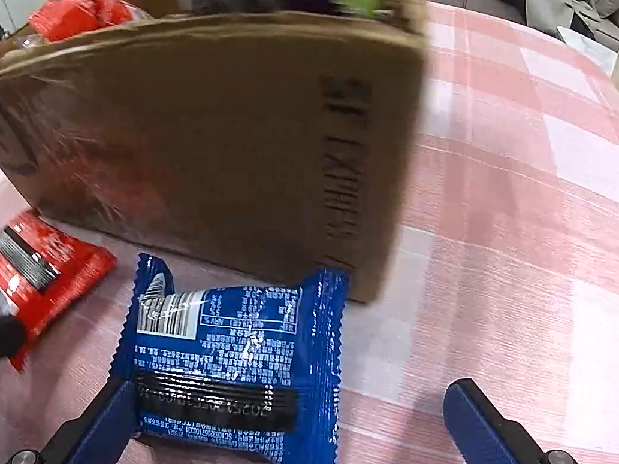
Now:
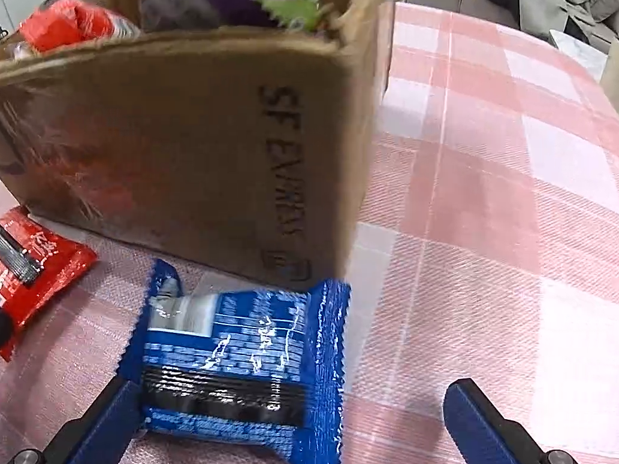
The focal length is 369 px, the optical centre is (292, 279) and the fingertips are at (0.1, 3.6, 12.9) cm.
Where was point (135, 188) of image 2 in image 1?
[163, 187]
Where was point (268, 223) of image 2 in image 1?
[318, 225]
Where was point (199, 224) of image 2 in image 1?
[237, 226]
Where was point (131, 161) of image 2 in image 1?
[160, 157]
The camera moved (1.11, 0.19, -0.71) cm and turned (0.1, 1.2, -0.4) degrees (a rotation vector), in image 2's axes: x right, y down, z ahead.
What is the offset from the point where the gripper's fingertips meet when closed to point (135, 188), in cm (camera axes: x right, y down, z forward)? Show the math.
Same point in image 1: (163, 187)
Lens distortion: too large to triangulate
Depth by eye ≈ 13.3 cm
Right of the camera ≈ -6.2 cm
Down from the camera ≈ -3.6 cm
Offset = (right, down, depth) − fingertips = (-6.2, -3.6, 13.3) − (0.1, 3.6, 12.9) = (-6.3, -7.2, 0.4) cm
Would the fingertips close on that exact spot? no
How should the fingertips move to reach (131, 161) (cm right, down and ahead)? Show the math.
Same point in image 1: (160, 157)
Lens distortion: too large to triangulate
Depth by eye ≈ 11.7 cm
Right of the camera ≈ -5.7 cm
Down from the camera ≈ -4.2 cm
Offset = (right, down, depth) − fingertips = (-5.7, -4.2, 11.7) − (0.1, 3.6, 12.9) = (-5.8, -7.8, -1.2) cm
Would the fingertips close on that exact spot? no
